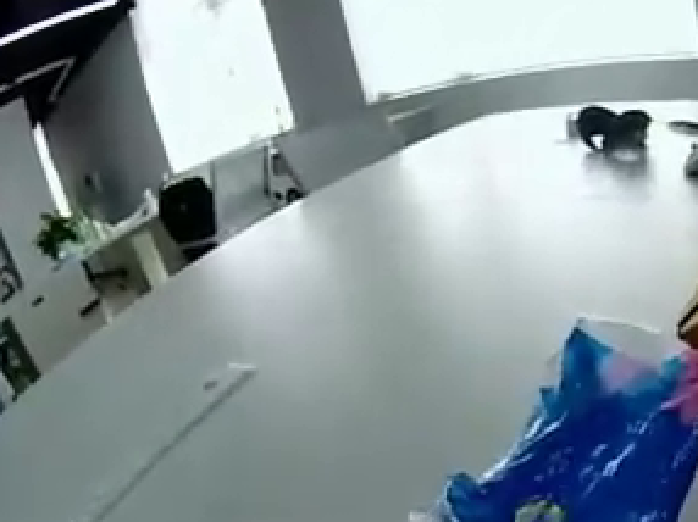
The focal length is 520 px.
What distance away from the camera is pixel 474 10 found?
2.21 m

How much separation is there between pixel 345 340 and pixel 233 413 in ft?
0.41

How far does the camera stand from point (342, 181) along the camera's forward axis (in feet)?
4.38

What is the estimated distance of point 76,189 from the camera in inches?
213.85

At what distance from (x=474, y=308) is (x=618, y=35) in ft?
6.45

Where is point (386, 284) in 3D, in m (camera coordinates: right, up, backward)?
(0.043, -0.026, -0.578)

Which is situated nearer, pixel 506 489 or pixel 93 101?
pixel 506 489

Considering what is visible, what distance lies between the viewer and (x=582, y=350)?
18.9 cm

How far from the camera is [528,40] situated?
2.10m

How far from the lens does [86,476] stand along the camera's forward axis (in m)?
0.44

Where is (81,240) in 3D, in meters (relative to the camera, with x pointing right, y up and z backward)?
(-1.823, 0.236, -3.170)

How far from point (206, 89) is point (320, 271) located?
11.398 ft

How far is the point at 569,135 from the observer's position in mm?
1098

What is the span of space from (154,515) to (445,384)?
0.24 m

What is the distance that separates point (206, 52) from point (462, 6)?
6.836 feet

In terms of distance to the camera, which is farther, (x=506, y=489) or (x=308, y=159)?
(x=308, y=159)

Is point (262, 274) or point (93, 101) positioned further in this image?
point (93, 101)

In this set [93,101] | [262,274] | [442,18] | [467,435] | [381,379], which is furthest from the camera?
[93,101]

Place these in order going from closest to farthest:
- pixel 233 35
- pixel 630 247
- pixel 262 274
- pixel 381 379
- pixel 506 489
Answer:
pixel 506 489 < pixel 381 379 < pixel 630 247 < pixel 262 274 < pixel 233 35

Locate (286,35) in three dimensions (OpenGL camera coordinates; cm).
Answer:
(-45.8, 139.6, -298.9)

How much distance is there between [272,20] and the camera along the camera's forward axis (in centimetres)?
301.9

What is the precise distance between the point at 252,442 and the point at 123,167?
5100 mm

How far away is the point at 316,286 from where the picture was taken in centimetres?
65.3
